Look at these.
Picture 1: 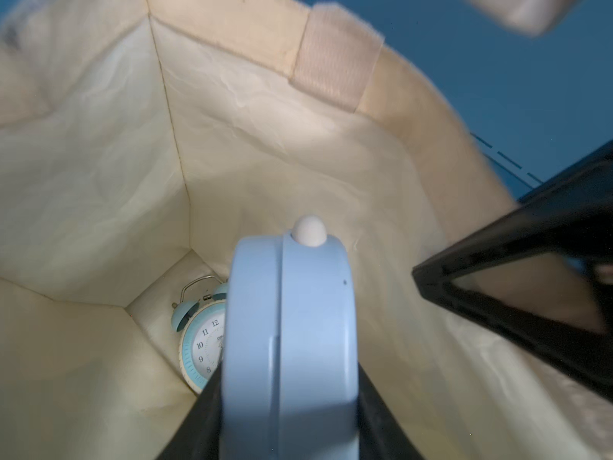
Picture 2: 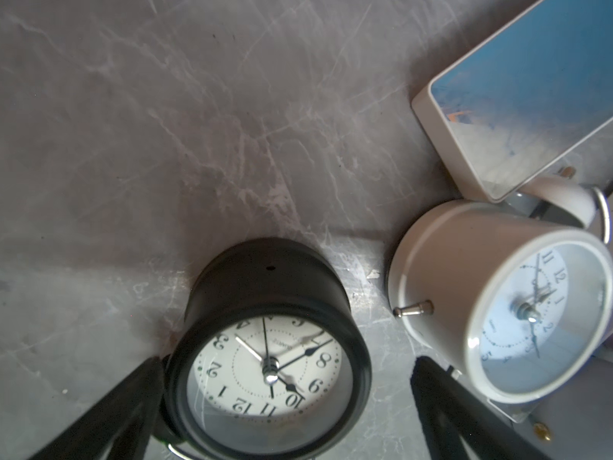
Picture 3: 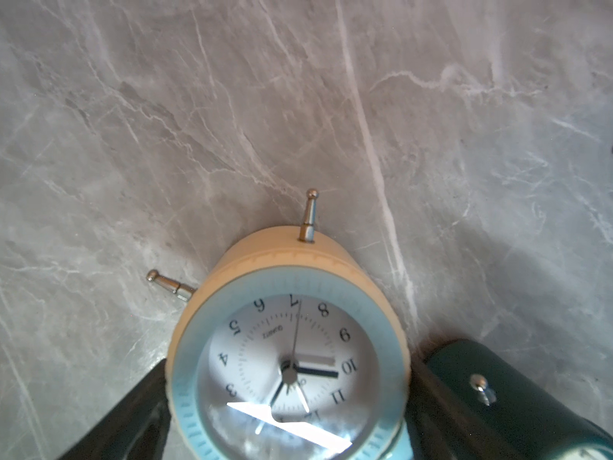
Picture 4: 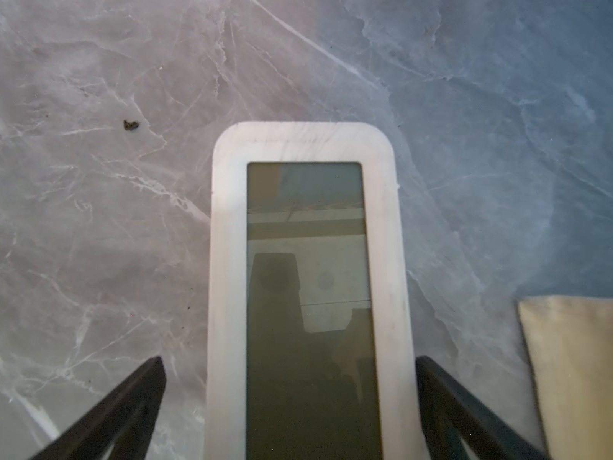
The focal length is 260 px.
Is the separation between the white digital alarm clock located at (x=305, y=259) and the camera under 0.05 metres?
No

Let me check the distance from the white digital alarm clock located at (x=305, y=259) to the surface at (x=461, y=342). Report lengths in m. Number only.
0.098

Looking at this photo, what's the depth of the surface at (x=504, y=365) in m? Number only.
0.138

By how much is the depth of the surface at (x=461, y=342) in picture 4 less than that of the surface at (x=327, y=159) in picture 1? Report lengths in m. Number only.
0.033

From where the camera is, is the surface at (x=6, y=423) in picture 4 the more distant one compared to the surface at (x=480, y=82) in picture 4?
No

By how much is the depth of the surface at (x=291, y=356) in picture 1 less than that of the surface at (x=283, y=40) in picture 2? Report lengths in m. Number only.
0.034

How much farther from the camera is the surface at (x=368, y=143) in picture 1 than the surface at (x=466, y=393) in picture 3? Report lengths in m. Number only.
0.044

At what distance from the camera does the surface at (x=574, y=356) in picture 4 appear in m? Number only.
0.126

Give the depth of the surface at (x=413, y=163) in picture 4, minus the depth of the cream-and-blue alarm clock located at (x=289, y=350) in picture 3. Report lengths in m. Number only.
0.062

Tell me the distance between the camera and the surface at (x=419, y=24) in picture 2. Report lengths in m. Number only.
0.121

